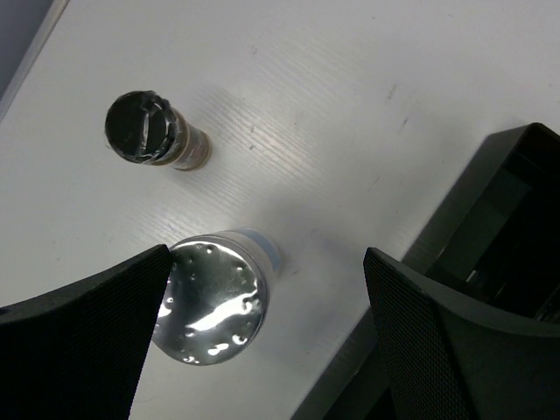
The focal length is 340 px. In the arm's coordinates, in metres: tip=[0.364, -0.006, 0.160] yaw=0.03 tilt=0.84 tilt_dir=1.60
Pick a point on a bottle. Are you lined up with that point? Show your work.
Bottle: pixel (210, 302)
Where the gripper would land if lowered vertically: (272, 226)
Offset right in the picture ≈ -0.024 m
Offset up in the picture ≈ -0.021 m
Picture right, in the arm's axes = (cos(yaw), sin(yaw)) = (cos(0.03), sin(0.03)) = (1.000, 0.030)
Picture up, in the arm's axes = (-sin(yaw), cos(yaw)) = (-0.030, 1.000)
Move = offset right * picture right + offset up * picture up = -0.024 * (1.000, 0.030) + (-0.021) * (-0.030, 1.000) = (-0.023, -0.022) m
Goal = tip + move = (0.364, -0.006) + (-0.023, -0.022) = (0.341, -0.028) m
Distance to move = sqrt((-0.023)^2 + (-0.022)^2) = 0.032 m
Lined up (within 0.02 m)? 0.032 >= 0.02, so no
